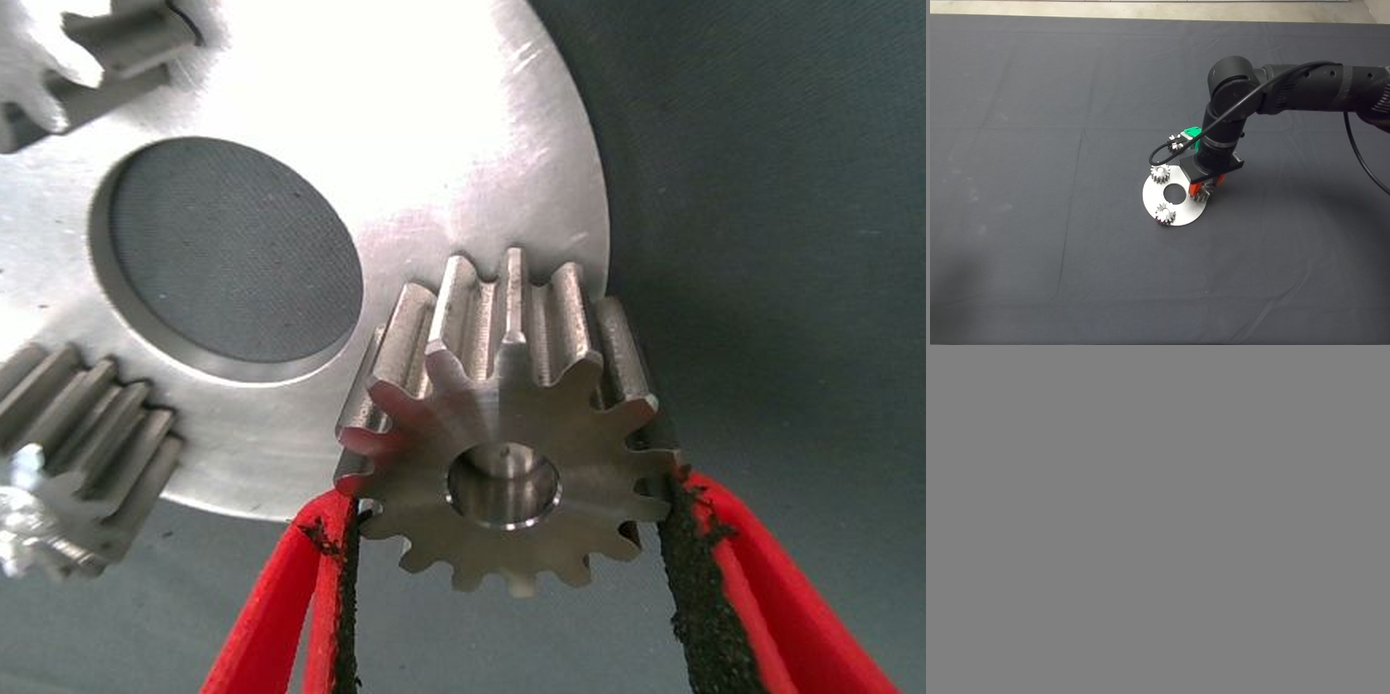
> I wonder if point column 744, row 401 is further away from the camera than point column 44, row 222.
yes
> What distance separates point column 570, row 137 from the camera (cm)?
9.2 cm
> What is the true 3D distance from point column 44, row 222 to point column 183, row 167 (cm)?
2.6 cm
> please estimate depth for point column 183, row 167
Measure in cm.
10.2 cm
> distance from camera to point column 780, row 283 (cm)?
11.1 cm
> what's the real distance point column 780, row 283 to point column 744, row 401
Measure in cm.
2.8 cm
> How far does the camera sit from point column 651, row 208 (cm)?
10.3 cm
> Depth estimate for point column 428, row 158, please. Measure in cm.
9.4 cm
